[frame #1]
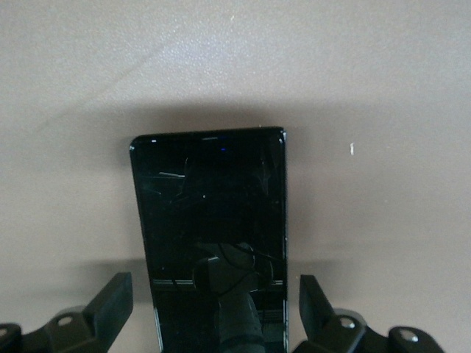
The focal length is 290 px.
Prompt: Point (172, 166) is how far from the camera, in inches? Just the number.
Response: 4.9

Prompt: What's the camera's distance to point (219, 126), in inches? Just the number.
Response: 5.2

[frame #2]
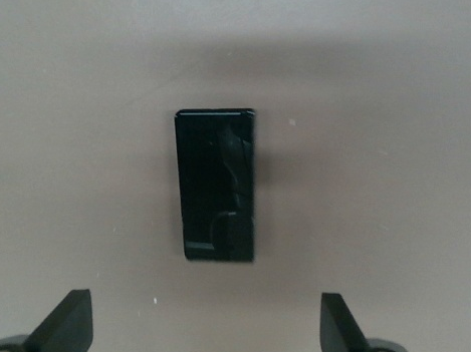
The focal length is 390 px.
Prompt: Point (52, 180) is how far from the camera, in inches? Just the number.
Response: 15.1

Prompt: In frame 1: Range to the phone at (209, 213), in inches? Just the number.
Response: 5.1

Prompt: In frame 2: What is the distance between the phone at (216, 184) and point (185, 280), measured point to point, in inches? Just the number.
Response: 5.0

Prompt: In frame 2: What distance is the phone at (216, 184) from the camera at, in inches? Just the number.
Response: 14.4

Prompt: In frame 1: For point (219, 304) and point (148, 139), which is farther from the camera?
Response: point (219, 304)

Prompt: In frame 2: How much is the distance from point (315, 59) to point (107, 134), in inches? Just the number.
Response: 7.9

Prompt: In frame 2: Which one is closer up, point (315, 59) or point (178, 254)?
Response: point (315, 59)

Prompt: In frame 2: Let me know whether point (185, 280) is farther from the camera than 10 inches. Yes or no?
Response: yes

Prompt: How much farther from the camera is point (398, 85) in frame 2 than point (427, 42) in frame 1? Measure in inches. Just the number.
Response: 8.2

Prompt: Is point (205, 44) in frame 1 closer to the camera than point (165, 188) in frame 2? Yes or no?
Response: yes

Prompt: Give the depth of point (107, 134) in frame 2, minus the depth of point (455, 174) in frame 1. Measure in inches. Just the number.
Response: 8.7

